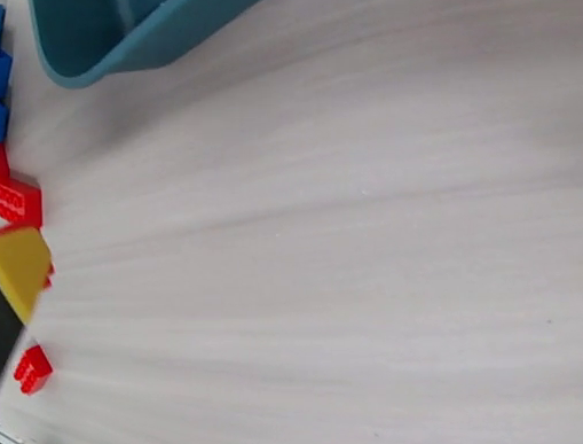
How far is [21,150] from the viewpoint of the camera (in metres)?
0.366

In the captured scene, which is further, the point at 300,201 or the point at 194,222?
the point at 194,222

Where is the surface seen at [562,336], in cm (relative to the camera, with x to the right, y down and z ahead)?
(11.4, 4.7, 17.6)

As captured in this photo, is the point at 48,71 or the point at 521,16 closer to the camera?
the point at 521,16

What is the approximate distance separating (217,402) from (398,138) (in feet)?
0.652

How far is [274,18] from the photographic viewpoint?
0.720 ft

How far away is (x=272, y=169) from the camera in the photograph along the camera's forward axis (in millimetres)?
236

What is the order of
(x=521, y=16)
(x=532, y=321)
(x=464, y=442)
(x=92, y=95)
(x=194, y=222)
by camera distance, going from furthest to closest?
(x=92, y=95)
(x=194, y=222)
(x=464, y=442)
(x=532, y=321)
(x=521, y=16)

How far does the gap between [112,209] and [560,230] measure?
264 mm

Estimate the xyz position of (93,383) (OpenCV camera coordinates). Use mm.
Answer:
(-174, 134, 373)

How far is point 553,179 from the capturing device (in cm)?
16.9

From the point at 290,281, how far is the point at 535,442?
146 mm

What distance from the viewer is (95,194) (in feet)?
1.033

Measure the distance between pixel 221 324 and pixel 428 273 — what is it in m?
0.128

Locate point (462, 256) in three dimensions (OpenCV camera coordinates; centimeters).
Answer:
(7.1, 1.4, 19.5)

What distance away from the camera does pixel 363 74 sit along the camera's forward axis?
20.2cm

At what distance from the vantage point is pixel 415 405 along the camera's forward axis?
0.721 ft

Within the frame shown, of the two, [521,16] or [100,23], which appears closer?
[521,16]

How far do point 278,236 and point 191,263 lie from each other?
6.4cm

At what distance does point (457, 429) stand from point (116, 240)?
9.44 inches

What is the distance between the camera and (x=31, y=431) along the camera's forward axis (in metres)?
0.506

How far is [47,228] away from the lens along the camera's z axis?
0.360 metres

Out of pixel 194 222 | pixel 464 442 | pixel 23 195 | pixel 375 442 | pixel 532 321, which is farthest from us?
pixel 23 195
